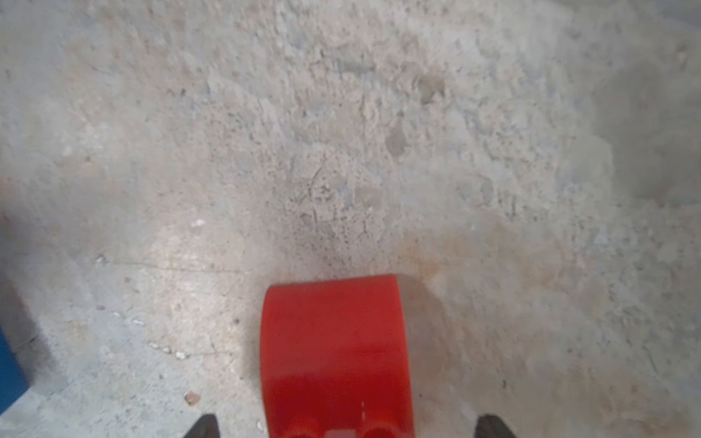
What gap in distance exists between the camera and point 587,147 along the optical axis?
3.85 inches

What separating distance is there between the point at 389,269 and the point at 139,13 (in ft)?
0.258

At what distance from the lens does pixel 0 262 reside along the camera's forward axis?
0.105 metres

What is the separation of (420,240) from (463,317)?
0.022 meters

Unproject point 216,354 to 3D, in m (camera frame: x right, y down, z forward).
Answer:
(-0.034, 0.032, 0.112)

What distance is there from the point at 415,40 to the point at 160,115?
0.060 metres

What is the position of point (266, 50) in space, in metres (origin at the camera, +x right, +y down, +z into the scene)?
(-0.019, -0.035, 0.092)

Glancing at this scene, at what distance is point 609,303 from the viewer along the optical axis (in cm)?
10.8

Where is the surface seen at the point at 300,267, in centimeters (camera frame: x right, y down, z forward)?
(-1.2, 1.1, 10.5)

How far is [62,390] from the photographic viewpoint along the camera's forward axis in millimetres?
115

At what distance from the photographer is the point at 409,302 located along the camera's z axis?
108 mm

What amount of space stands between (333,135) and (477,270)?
4.7cm

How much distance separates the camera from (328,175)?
99mm

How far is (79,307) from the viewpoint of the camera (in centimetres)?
10.8

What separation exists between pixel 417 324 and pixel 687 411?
77mm

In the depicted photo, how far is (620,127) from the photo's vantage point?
0.317 ft

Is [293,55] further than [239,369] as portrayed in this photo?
No

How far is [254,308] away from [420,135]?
5.7cm

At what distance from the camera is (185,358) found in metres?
0.112

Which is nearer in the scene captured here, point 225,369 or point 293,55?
point 293,55
